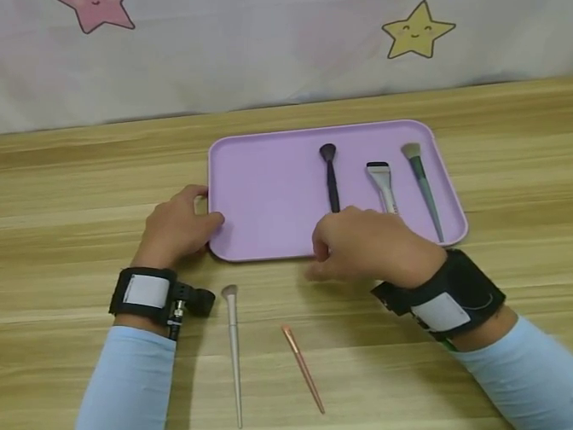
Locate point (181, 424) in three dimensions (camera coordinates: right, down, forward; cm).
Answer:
(-10.4, 23.2, 39.6)

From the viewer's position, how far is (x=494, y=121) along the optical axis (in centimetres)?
61.3

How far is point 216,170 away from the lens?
1.875ft

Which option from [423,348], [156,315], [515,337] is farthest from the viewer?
[423,348]

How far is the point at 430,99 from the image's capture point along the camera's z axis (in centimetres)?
64.7

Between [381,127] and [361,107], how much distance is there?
2.15 inches

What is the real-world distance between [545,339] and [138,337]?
33.6 centimetres

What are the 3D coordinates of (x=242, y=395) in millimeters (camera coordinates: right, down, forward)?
(-45, 205, 414)

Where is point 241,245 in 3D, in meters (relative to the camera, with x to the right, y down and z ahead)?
(-0.055, 0.042, 0.506)

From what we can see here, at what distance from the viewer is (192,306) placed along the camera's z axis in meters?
0.432

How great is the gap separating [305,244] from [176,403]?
0.790ft

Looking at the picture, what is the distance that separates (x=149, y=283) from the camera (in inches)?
15.01

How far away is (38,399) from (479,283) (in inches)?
17.26

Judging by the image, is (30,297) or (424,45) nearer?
(30,297)

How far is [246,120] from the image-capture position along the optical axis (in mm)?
645

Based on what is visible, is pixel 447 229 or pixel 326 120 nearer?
pixel 447 229

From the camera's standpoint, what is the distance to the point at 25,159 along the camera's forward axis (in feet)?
1.989

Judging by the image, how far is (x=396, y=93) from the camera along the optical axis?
2.189 ft

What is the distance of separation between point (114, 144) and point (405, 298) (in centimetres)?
49.5

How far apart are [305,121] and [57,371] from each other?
47.8 centimetres

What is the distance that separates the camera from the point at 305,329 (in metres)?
0.453

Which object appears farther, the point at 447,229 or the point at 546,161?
the point at 546,161

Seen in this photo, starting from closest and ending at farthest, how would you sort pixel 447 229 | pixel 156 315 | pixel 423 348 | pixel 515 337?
pixel 515 337
pixel 156 315
pixel 423 348
pixel 447 229
